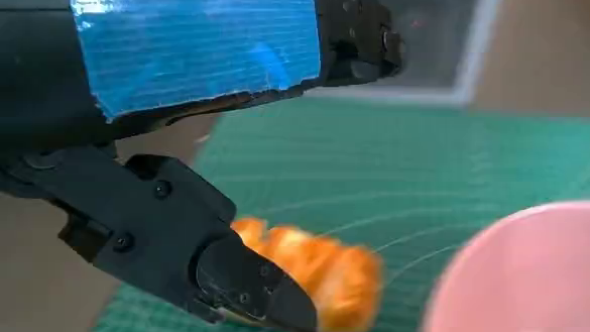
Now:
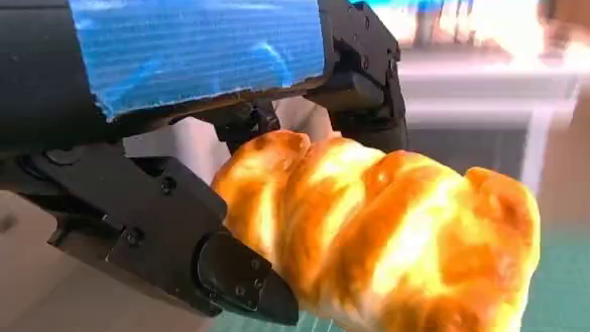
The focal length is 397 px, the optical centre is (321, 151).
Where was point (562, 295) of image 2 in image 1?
[451, 168]
